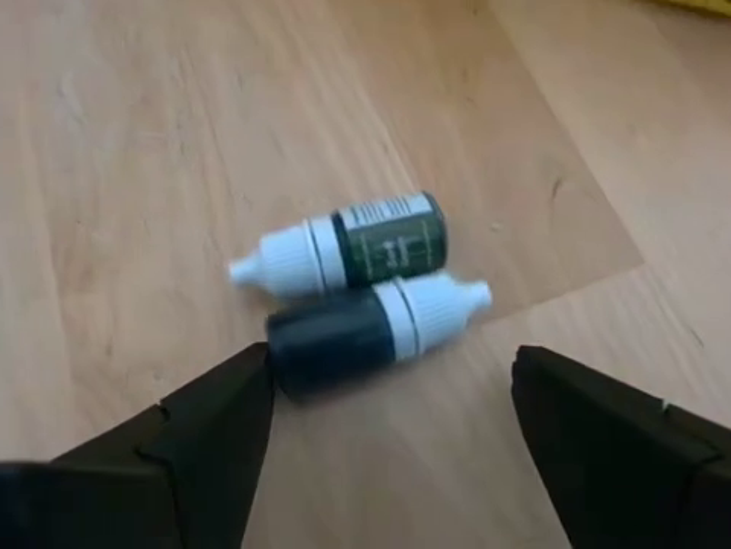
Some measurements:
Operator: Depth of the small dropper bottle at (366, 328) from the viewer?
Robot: 10.0 centimeters
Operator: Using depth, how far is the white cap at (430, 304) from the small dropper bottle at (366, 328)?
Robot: 1.5 centimeters
